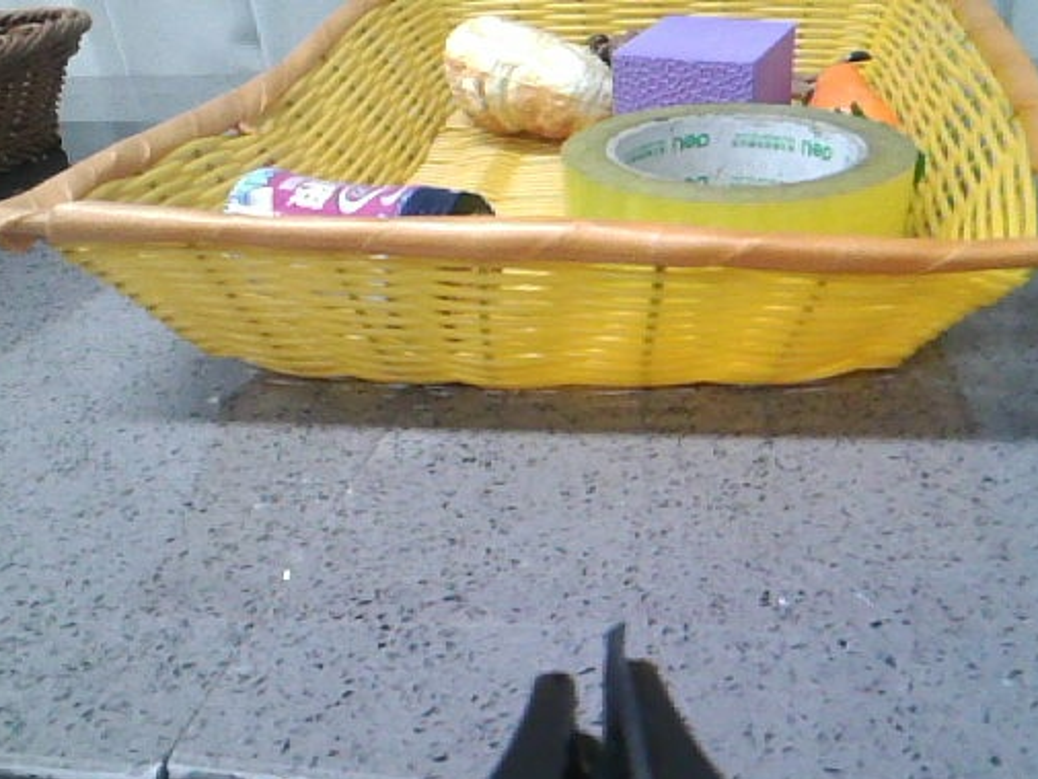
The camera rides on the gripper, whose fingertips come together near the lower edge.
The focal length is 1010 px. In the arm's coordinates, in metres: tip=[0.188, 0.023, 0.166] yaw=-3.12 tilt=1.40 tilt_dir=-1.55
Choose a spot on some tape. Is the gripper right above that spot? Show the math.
Tape: pixel (740, 169)
Going straight down, the gripper lands: below the image
Offset right in the image ≈ 0.055 m
Offset up in the image ≈ 0.286 m
Image right, in the arm's axes = (cos(yaw), sin(yaw)) = (cos(-3.12), sin(-3.12)) = (-1.000, -0.022)
Image up, in the arm's axes = (-sin(yaw), cos(yaw)) = (0.022, -1.000)
Move = offset right × image right + offset up × image up = 0.055 × (-1.000, -0.022) + 0.286 × (0.022, -1.000) = (-0.049, -0.287) m
New position = tip + move = (0.188, 0.023) + (-0.049, -0.287) = (0.139, -0.264) m
Length of the move = √((-0.049)² + (-0.287)²) = 0.291 m
Lined up (within 0.02 m)? 0.291 ≥ 0.02, so no
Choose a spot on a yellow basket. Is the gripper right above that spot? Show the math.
Yellow basket: pixel (547, 235)
Going straight down, the gripper lands: below the image
Offset right in the image ≈ -0.011 m
Offset up in the image ≈ 0.161 m
Image right, in the arm's axes = (cos(yaw), sin(yaw)) = (cos(-3.12), sin(-3.12)) = (-1.000, -0.022)
Image up, in the arm's axes = (-sin(yaw), cos(yaw)) = (0.022, -1.000)
Move = offset right × image right + offset up × image up = -0.011 × (-1.000, -0.022) + 0.161 × (0.022, -1.000) = (0.015, -0.161) m
New position = tip + move = (0.188, 0.023) + (0.015, -0.161) = (0.203, -0.138) m
Length of the move = √(0.015² + (-0.161)²) = 0.162 m
Lined up (within 0.02 m)? 0.162 ≥ 0.02, so no
